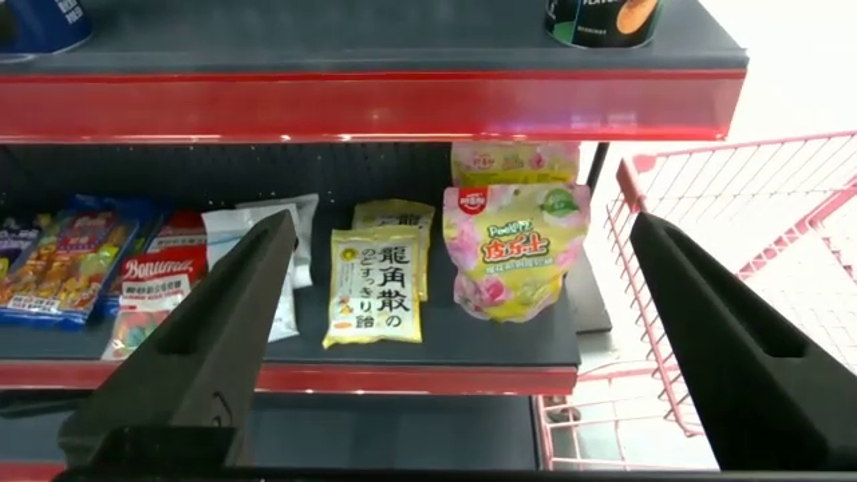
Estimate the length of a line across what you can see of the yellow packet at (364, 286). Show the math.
Real size ≈ 12.1 cm
Edge pixels: (331, 287), (415, 285)
Size in pixels = √((415 − 331)² + (287 − 285)²) = 84 px
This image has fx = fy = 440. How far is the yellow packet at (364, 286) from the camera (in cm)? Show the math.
Depth = focal length × real size / size in pixels = 440 × 12.1 / 84 = 63.4 cm
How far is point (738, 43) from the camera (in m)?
0.247
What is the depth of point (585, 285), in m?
1.175
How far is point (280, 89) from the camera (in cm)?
25.5
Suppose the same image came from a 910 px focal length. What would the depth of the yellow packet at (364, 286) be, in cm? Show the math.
Depth = focal length × real size / size in pixels = 910 × 12.1 / 84 = 131.1 cm
